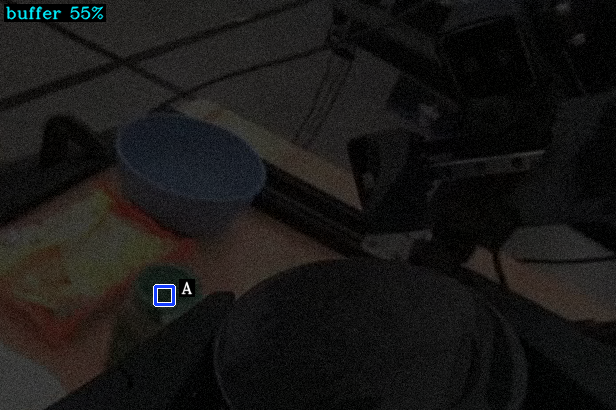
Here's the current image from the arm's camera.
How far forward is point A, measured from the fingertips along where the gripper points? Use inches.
about 8.7 inches
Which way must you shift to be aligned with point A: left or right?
left
